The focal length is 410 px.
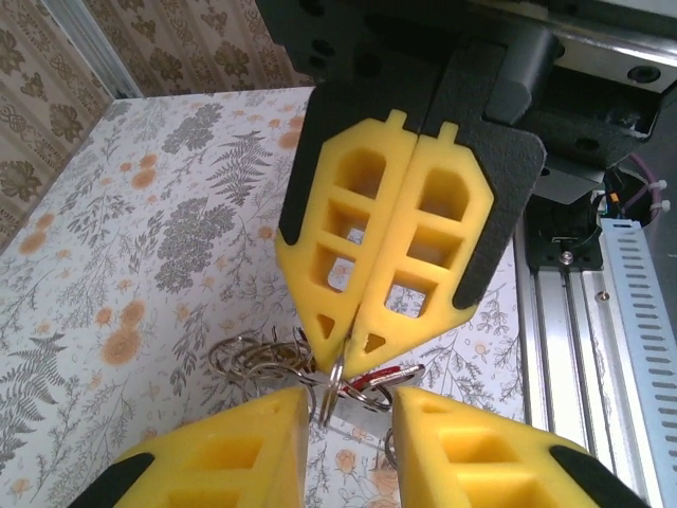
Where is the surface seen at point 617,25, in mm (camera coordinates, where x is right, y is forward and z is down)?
(57, 85, -48)

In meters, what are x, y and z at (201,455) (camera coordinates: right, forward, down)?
(-0.025, 0.072, 0.035)

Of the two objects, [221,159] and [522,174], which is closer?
[522,174]

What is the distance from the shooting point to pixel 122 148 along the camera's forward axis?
0.696 meters

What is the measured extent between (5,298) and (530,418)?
2.129 feet

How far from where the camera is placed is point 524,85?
0.083m

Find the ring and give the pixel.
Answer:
(333, 383)

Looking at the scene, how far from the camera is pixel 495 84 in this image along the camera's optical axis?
8.4 cm

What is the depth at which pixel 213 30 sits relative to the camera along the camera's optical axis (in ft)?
2.341

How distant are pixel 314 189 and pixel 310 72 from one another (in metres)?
0.050

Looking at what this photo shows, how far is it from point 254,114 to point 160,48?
0.856 feet

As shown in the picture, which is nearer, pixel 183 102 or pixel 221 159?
pixel 221 159

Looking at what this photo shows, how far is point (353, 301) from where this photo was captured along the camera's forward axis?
0.099 meters

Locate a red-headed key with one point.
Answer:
[369,377]

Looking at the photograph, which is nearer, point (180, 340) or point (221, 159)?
point (180, 340)

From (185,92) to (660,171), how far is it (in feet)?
2.682

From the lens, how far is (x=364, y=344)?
0.101 meters

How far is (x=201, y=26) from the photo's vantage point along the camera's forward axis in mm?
712

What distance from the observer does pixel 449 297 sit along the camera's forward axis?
94 millimetres
